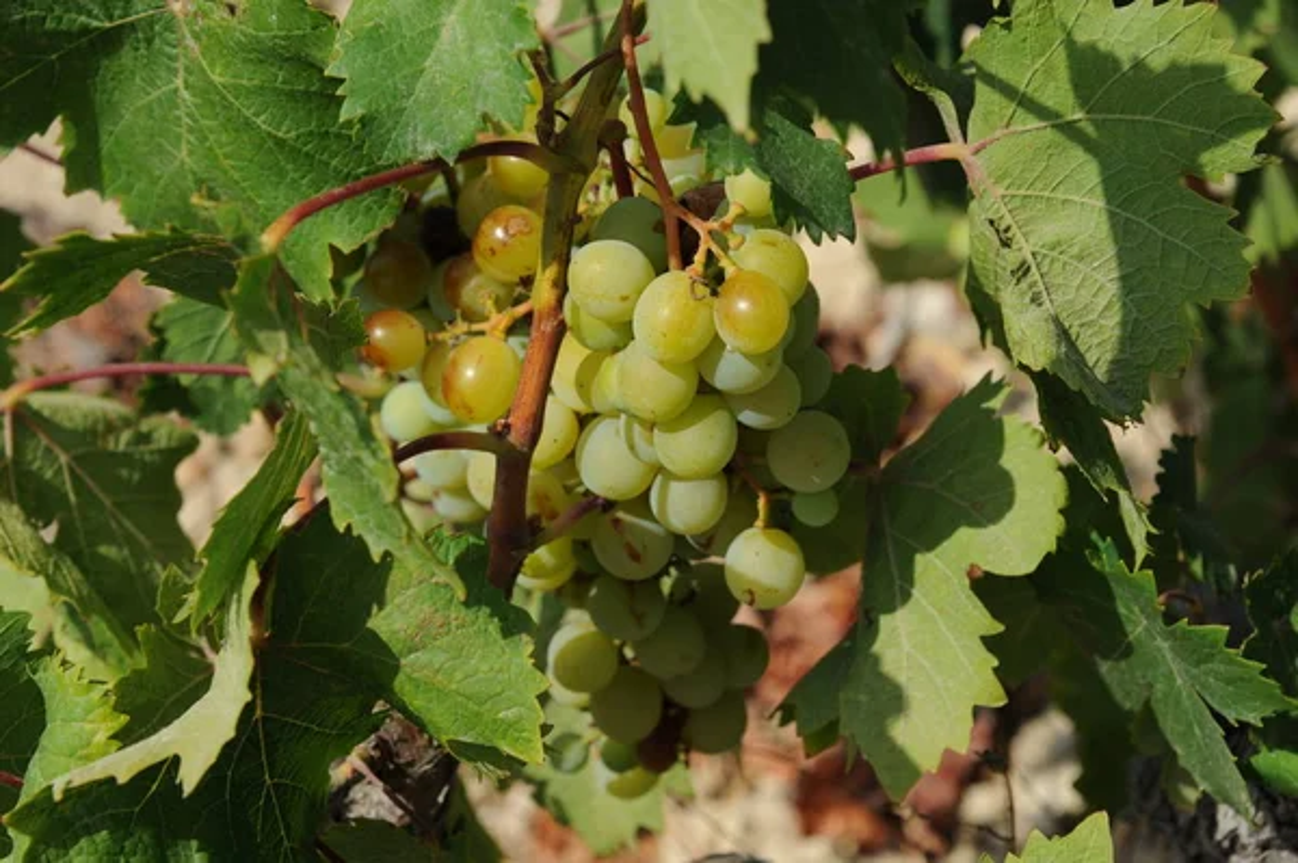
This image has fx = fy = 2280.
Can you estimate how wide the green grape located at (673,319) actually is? Roughly 1.7 cm
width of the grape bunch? Roughly 9.4 cm
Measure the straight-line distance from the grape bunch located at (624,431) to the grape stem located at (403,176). Roughly 7.0 cm
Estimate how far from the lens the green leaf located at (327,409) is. Roughly 39.6 cm
